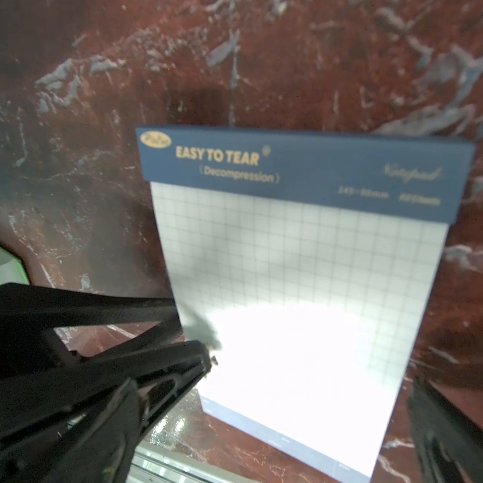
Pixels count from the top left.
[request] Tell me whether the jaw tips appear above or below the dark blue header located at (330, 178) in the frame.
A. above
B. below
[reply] B. below
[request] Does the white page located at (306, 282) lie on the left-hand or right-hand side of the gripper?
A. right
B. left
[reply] A. right
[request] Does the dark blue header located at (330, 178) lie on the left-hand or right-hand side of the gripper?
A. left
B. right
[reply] B. right
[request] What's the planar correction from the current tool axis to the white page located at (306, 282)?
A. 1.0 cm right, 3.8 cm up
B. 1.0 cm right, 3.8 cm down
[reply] A. 1.0 cm right, 3.8 cm up
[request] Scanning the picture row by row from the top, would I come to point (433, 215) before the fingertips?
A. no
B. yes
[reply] B. yes
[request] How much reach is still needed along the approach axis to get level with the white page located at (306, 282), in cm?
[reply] 0.8 cm.
